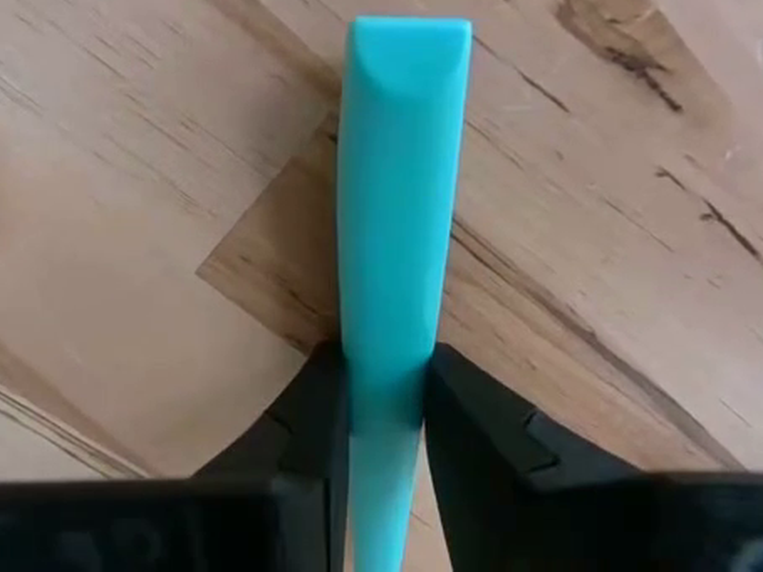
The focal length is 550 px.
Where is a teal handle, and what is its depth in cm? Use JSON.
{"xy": [408, 52], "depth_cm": 7.1}
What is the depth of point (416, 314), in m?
0.09
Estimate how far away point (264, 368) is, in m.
0.10
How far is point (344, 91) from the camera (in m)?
0.08
